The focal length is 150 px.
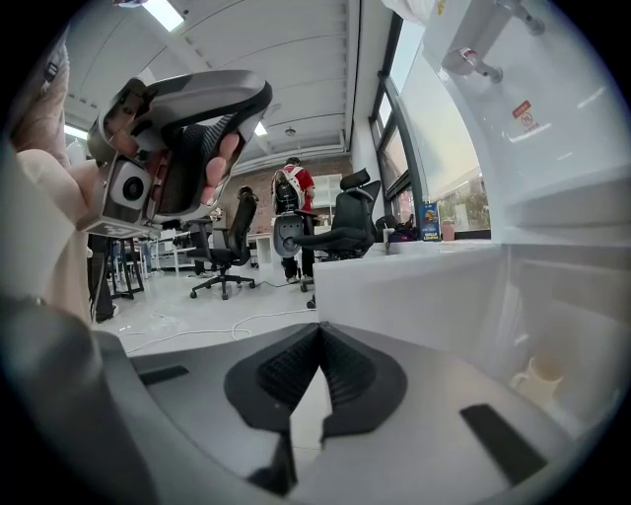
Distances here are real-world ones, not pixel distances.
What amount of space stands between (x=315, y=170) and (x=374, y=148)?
59.64 inches

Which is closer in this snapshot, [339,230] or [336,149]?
[339,230]

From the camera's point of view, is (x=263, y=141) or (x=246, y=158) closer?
(x=263, y=141)

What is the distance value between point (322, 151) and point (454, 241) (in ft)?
10.34

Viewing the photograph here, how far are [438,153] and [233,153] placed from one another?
145.7 centimetres

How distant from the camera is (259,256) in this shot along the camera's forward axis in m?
3.02

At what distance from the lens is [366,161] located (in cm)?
212.6

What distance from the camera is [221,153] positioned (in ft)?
0.29

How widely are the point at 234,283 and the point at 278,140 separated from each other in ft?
10.26

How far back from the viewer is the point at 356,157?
2521 mm

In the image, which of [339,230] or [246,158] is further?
[246,158]

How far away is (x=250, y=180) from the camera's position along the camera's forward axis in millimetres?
3491

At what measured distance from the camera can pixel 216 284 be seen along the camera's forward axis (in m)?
1.71

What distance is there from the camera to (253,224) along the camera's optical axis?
3523mm

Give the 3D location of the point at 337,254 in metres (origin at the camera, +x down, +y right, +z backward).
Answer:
(0.033, 0.140, -1.106)

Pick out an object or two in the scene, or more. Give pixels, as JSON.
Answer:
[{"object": "dispenser", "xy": [552, 196]}]

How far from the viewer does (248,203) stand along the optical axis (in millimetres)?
1385

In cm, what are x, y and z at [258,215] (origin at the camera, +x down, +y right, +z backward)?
(-86.7, -148.5, -349.4)
